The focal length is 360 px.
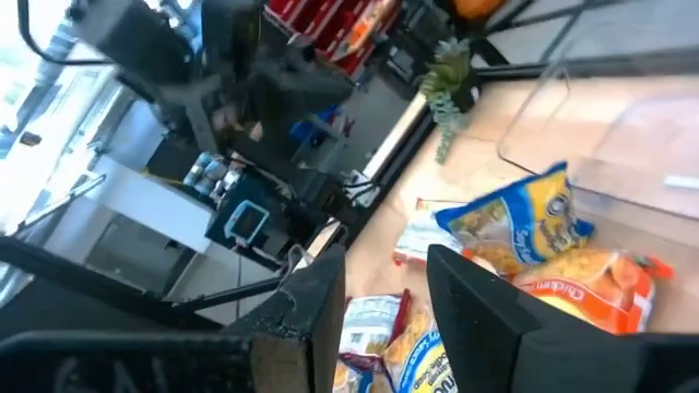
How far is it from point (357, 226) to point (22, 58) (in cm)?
376.7

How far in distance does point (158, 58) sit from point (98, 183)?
192.13 inches

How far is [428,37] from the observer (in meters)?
2.76

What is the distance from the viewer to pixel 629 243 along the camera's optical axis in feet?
1.04

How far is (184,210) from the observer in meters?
4.61

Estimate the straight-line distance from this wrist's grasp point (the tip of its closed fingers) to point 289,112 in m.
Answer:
0.22

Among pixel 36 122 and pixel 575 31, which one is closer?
pixel 575 31

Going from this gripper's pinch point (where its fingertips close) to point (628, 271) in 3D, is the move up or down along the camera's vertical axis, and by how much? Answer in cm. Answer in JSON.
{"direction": "down", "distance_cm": 3.8}

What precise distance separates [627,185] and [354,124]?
11.592 feet

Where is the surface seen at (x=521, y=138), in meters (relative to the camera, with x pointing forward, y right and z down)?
(0.503, 0.244, -0.086)

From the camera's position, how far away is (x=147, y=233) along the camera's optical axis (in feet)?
14.94

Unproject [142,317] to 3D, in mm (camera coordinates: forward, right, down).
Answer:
(656, -390, 222)

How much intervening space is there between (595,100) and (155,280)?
17.086ft

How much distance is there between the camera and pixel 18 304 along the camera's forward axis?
7.680 feet

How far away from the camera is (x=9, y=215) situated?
11.273 feet

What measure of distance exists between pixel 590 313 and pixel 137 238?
16.990 ft

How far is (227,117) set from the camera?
0.939ft

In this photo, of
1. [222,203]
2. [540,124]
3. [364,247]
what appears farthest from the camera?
[222,203]

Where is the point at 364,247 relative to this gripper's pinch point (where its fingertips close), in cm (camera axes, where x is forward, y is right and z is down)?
(59.1, 1.6, 7.8)

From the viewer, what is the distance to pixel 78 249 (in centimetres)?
423.4

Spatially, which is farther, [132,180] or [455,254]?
[132,180]

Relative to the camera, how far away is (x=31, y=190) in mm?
3478

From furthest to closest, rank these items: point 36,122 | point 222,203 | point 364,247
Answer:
point 36,122, point 222,203, point 364,247

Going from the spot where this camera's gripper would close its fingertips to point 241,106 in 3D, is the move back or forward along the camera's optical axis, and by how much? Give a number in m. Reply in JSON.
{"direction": "forward", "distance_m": 0.185}

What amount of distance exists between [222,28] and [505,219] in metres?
0.30

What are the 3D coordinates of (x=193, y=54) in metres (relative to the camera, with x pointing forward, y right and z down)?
(0.316, -0.141, -0.130)

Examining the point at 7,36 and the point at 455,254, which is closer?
the point at 455,254
